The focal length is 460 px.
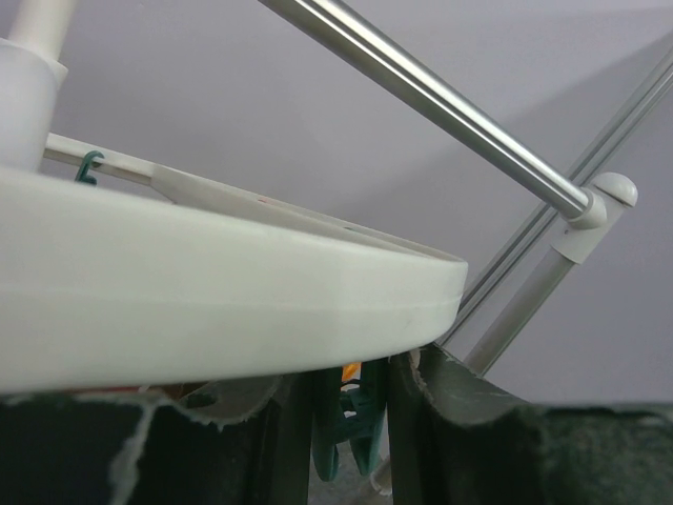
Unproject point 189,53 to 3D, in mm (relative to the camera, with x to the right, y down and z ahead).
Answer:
(-143, -196, 451)

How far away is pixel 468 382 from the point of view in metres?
0.082

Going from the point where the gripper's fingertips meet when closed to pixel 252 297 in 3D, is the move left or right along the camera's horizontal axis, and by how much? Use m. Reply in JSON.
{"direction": "left", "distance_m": 0.019}

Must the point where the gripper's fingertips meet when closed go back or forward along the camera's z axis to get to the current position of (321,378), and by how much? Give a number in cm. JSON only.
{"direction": "back", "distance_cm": 3.1}

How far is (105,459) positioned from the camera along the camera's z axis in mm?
31

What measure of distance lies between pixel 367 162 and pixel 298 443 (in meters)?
0.534

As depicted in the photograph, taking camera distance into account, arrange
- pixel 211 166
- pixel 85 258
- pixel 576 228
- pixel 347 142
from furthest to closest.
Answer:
pixel 347 142, pixel 211 166, pixel 576 228, pixel 85 258

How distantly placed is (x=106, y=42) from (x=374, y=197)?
1.172 feet

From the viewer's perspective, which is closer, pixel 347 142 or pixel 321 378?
pixel 321 378

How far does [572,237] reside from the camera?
12.10 inches

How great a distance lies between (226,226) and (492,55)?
1.971 feet

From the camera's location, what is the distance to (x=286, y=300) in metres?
0.078

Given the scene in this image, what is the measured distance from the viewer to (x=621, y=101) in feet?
2.264

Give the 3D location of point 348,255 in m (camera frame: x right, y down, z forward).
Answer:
(0.002, 0.000, 0.084)

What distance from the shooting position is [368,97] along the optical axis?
0.549 meters

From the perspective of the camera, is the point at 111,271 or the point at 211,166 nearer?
the point at 111,271

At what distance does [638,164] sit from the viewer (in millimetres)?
684

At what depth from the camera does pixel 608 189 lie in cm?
29.0

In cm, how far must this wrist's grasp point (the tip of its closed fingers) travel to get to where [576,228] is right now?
22.4

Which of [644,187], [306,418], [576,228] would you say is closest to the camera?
[306,418]

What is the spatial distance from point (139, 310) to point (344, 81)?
505 mm

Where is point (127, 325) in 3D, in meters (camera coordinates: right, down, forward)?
(-0.030, 0.010, 0.066)

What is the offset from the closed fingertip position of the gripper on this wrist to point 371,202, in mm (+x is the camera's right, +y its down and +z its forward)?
(45, -89, 488)

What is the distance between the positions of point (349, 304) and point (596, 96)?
743 millimetres

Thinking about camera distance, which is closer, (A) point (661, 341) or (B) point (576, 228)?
(B) point (576, 228)

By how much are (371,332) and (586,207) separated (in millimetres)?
253

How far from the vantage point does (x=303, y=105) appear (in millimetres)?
524
